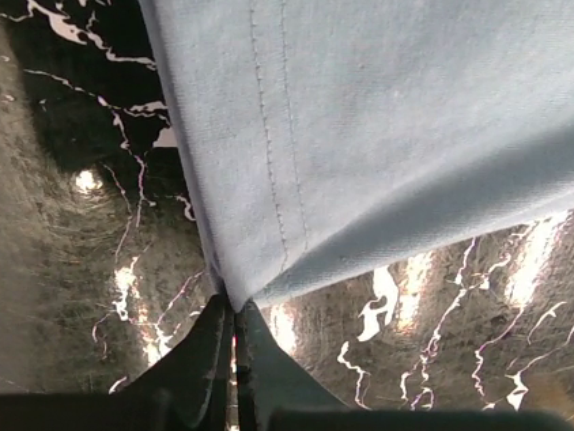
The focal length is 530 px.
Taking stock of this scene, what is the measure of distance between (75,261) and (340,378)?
0.12 m

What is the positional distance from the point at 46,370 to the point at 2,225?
63mm

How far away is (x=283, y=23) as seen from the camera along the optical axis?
104 millimetres

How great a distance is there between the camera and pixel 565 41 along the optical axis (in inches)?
4.78

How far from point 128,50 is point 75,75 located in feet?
0.04

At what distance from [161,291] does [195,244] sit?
0.02 m

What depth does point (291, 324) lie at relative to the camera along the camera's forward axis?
0.18m

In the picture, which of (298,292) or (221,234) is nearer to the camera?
(221,234)

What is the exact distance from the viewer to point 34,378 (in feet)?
0.55

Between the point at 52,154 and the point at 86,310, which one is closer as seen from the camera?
the point at 52,154

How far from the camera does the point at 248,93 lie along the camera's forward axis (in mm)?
111

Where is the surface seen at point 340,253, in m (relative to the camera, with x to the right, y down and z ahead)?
(0.015, 0.011, 0.152)

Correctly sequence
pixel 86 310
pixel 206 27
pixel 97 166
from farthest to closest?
pixel 86 310
pixel 97 166
pixel 206 27

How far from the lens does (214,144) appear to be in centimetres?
11.6

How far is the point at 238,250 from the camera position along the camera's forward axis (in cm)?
13.7

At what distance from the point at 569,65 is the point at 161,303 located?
0.12m

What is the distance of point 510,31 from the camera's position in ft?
0.38

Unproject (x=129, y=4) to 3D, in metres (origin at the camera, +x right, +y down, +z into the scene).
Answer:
(-0.031, -0.042, 0.105)

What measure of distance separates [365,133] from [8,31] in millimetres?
78

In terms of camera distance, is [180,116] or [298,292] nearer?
[180,116]

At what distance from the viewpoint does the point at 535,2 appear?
0.11 m

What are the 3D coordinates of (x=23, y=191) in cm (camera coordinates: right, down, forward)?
(-6.3, -0.6, 12.3)

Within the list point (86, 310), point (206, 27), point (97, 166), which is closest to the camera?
point (206, 27)
